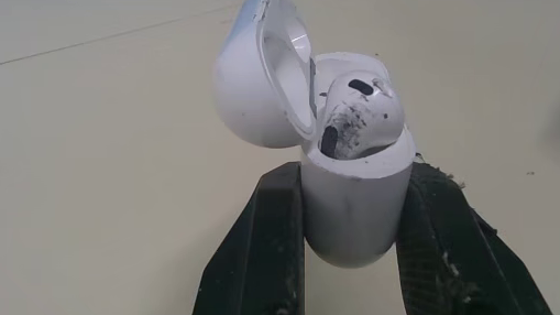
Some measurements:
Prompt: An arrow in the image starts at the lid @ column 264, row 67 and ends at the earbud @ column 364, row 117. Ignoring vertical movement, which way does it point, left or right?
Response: right

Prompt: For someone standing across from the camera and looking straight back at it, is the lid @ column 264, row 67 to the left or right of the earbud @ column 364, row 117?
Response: right

